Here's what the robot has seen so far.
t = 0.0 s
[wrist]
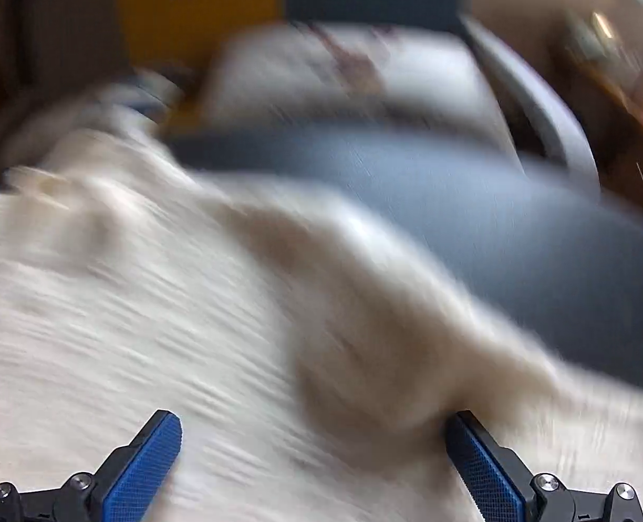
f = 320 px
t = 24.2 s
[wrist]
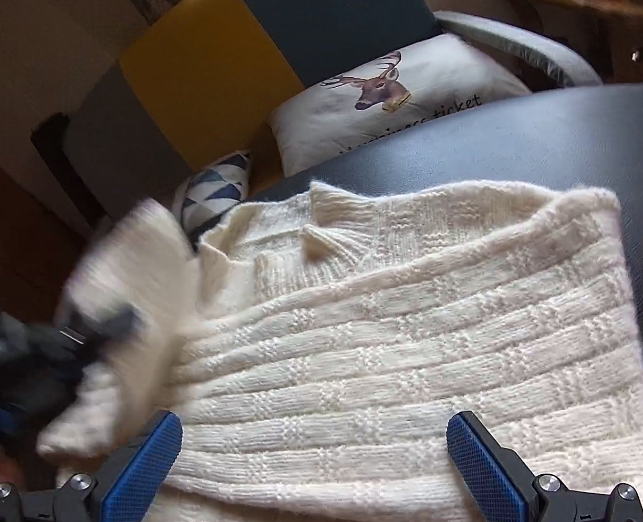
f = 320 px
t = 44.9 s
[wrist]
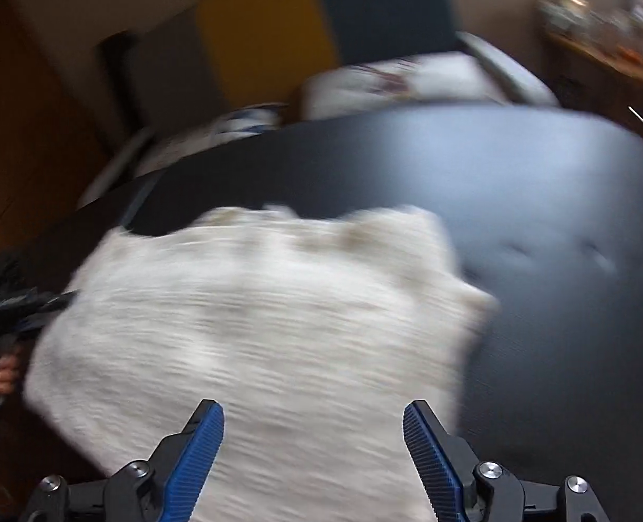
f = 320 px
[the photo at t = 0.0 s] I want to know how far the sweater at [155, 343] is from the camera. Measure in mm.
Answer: Around 126 mm
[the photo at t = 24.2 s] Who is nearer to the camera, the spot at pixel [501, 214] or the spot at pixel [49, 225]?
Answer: The spot at pixel [501, 214]
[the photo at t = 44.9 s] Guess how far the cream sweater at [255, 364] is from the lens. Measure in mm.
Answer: Around 211 mm
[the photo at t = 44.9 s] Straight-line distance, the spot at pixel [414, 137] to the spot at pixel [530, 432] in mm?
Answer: Around 375 mm
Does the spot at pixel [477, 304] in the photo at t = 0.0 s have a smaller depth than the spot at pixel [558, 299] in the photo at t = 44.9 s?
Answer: Yes
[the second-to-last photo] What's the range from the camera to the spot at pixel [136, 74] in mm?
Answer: Around 705 mm
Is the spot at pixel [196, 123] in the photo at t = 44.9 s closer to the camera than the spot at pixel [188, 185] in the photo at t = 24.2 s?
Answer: No
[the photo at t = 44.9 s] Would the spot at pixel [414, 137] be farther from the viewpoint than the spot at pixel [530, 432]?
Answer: Yes
